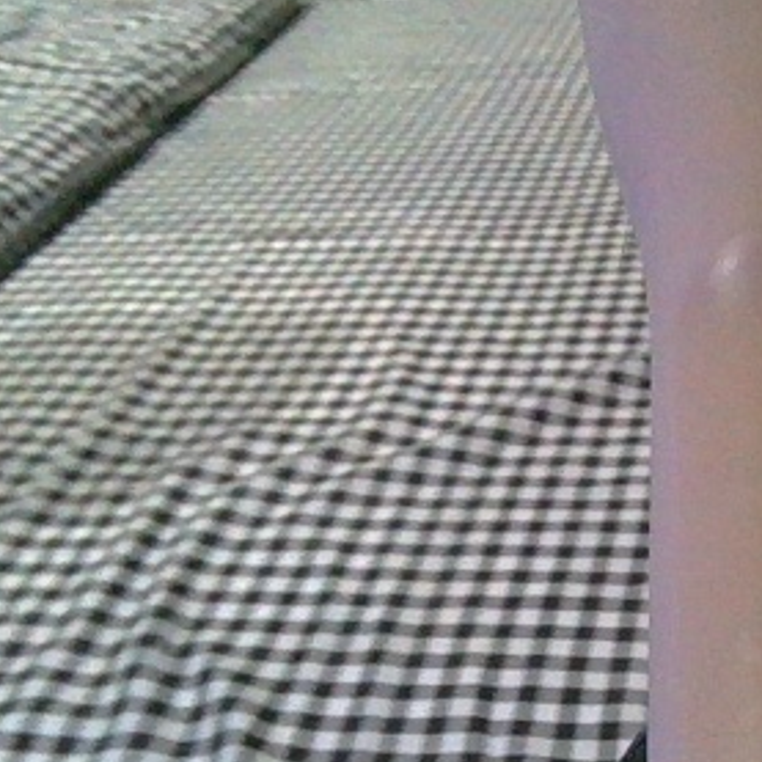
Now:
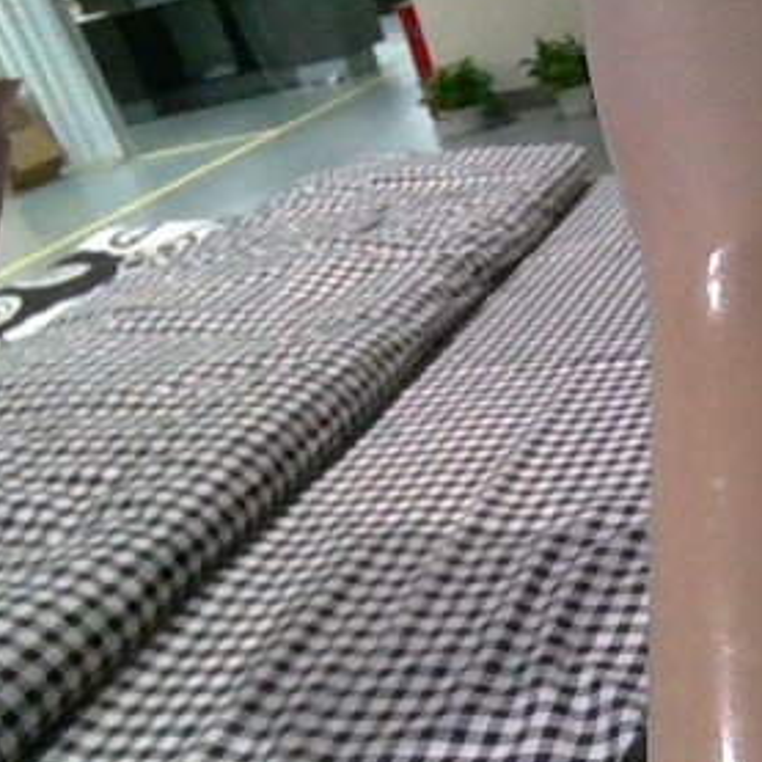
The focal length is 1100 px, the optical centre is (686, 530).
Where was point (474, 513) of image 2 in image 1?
[93, 430]
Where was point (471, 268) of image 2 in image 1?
[135, 103]
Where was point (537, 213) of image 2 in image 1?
[230, 39]
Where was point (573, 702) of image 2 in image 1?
[175, 697]
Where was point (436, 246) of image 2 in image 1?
[90, 71]
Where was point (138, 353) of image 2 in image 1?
out of view
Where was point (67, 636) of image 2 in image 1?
out of view
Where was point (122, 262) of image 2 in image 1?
out of view
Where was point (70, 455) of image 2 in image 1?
out of view
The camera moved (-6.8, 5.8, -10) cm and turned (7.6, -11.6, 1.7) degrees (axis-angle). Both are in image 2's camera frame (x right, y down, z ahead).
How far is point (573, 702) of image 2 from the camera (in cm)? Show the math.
Same point in image 1: (175, 697)
Lens distortion: small
With the camera's turn undone = (175, 697) rotated by (-7.6, 11.6, -1.7) degrees = (422, 845)
Disparity in x = 422 - 573 = -151 px
Pixels from centre = 422 - 686 = -264 px
Depth = (focal length * move right - pixels from centre * move ahead) / disparity = (1100 * (-6.8) - (-264) * (-10)) / (-151) = (-7480 - 2640) / (-151) = -10120 / (-151) = 67.0 cm
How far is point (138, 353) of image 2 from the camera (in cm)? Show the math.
Same point in image 1: out of view, so can't triangulate
Depth ≈ 120.1 cm
